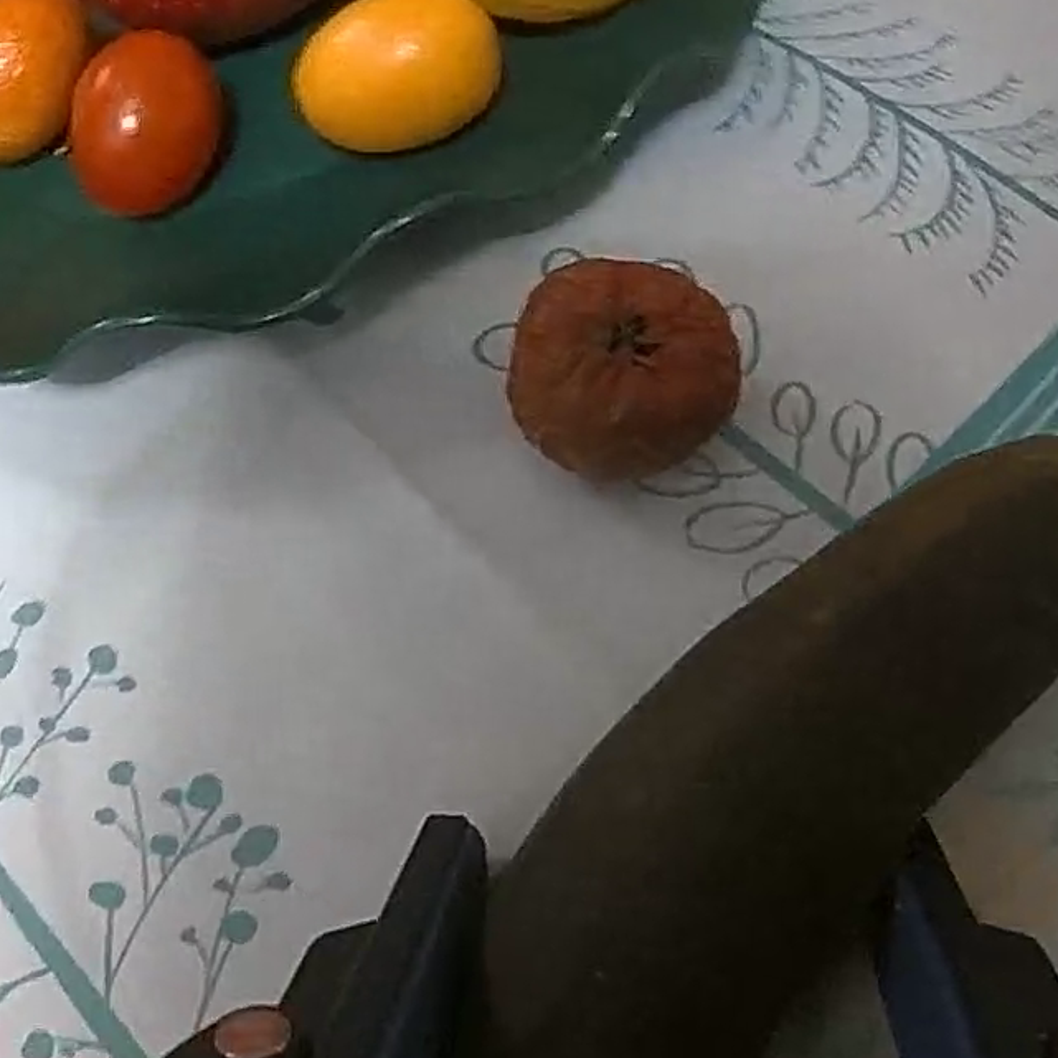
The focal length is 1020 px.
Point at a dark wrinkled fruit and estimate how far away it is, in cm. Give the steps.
Position in the image: (626, 362)
Edge pixels: (509, 370), (741, 370)
Apparent size = 741 - 509 = 232 px
Real size ≈ 3.1 cm
Depth = focal length × real size / apparent size = 1020 × 3.1 / 232 = 13.6 cm
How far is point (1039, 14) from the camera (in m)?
0.197
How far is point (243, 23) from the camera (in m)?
0.167
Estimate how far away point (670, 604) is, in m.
0.142
